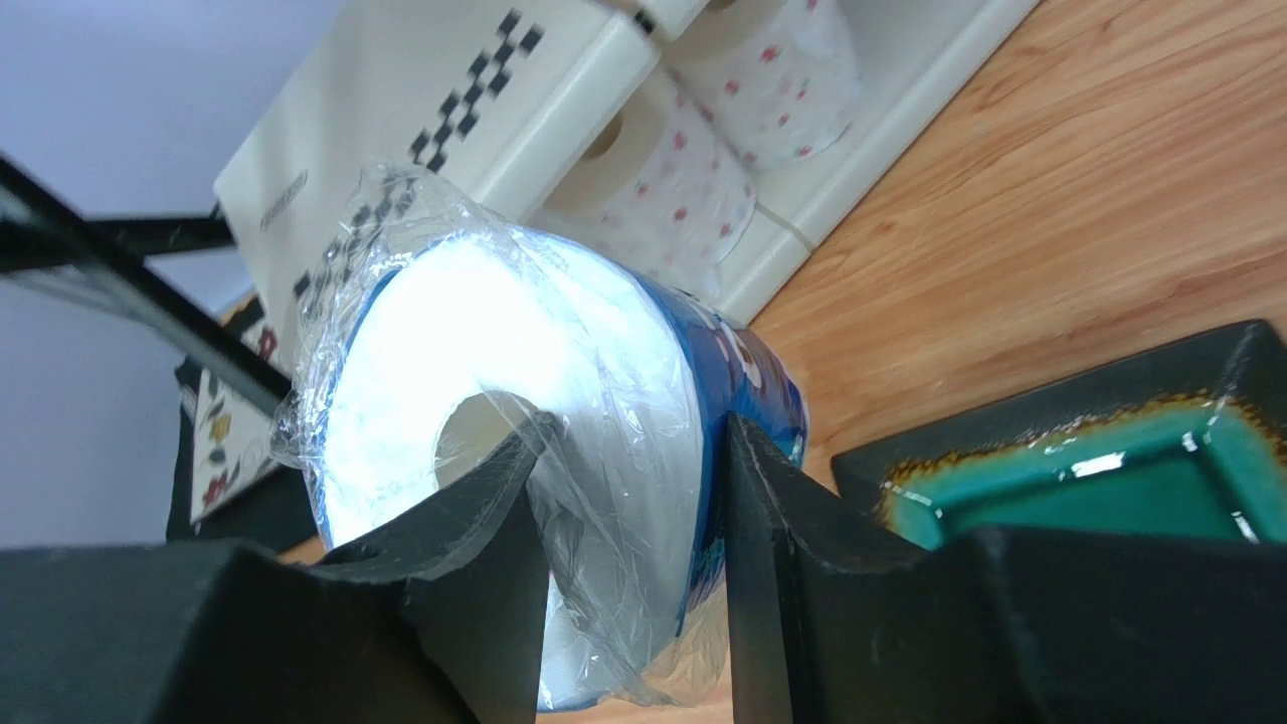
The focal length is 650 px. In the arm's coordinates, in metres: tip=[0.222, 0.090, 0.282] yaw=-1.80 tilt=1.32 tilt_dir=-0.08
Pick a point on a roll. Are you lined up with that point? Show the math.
Roll: at (397, 350)
Where the gripper would land if lowered straight down: (632, 434)
Offset right in the picture ≈ -0.049 m
Offset up in the picture ≈ 0.021 m
Picture right, in the arm's axes = (cos(yaw), sin(yaw)) = (cos(-1.80), sin(-1.80)) = (-0.227, -0.974)
Picture up, in the arm's axes = (-sin(yaw), cos(yaw)) = (0.974, -0.227)
Move = offset right × picture right + offset up × picture up = -0.049 × (-0.227, -0.974) + 0.021 × (0.974, -0.227) = (0.032, 0.043) m
Goal = tip + move = (0.222, 0.090) + (0.032, 0.043) = (0.254, 0.133) m
Distance to move = √(0.032² + 0.043²) = 0.054 m
Lined up (within 0.02 m)? 0.054 ≥ 0.02, so no
